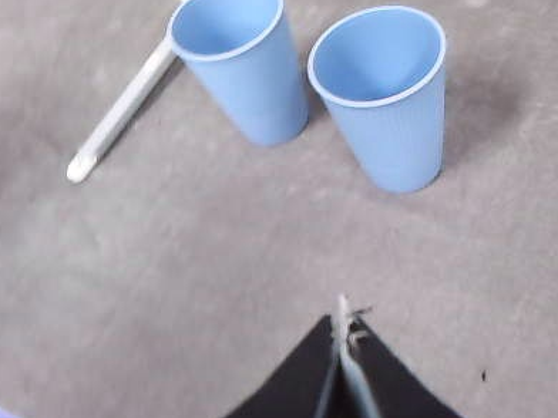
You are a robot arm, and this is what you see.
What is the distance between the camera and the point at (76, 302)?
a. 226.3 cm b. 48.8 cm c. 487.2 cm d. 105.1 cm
b.
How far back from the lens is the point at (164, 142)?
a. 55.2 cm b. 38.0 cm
a.
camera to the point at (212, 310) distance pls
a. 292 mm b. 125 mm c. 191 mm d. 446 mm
d.
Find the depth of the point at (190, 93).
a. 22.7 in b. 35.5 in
a.
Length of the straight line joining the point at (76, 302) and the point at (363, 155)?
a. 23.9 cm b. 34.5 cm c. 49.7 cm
a.
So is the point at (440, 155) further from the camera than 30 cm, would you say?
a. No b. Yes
b.
